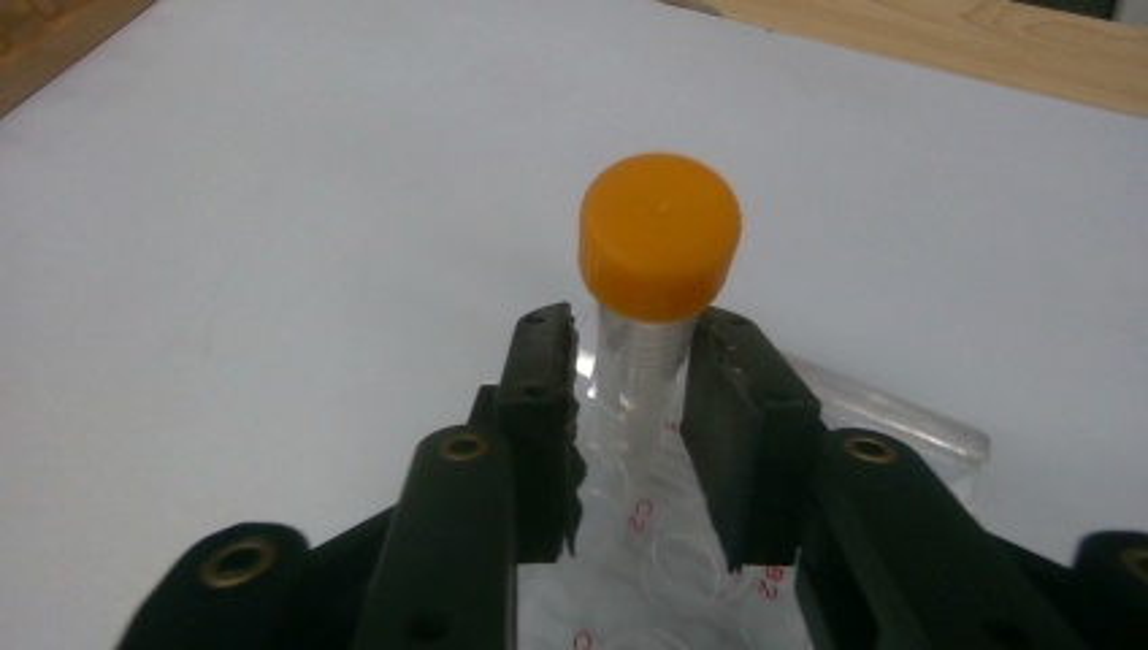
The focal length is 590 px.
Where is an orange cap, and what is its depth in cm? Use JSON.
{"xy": [659, 204], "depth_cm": 6.2}
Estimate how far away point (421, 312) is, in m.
0.209
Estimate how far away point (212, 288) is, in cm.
21.9
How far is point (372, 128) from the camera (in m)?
0.255
